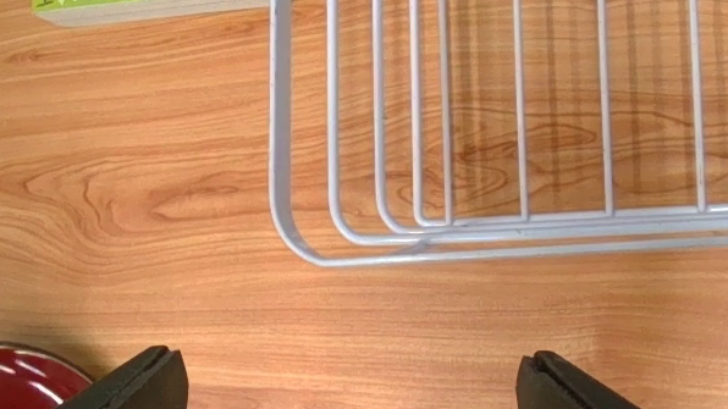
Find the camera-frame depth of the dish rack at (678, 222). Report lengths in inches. Roughly 10.8 inches from the viewpoint.
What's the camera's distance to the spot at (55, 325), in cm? About 40.0 centimeters.
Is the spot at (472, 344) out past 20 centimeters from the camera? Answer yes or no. Yes.
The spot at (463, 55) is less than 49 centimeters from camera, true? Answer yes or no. Yes.
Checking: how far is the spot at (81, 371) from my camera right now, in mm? Around 372 millimeters.
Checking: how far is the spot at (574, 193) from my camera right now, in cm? Approximately 31.3 centimeters.
